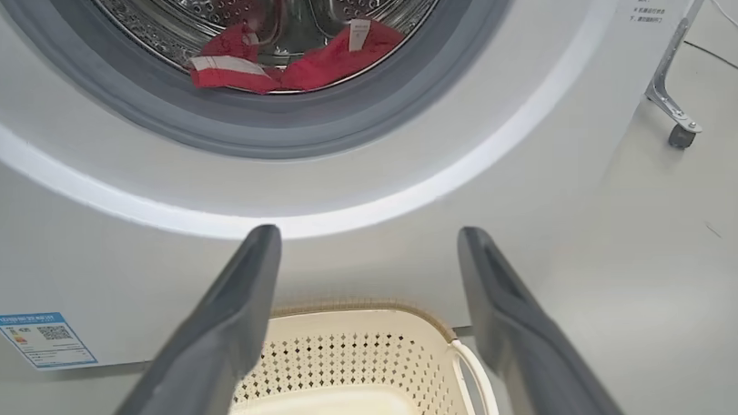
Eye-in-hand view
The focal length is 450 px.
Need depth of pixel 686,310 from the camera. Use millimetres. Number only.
621
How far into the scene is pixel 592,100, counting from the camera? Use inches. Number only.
12.6
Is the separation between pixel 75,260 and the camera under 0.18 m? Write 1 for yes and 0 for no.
0
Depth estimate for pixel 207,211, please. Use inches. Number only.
14.3
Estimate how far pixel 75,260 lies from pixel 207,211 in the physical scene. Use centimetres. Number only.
11.3
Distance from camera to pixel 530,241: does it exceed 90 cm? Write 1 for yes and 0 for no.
0
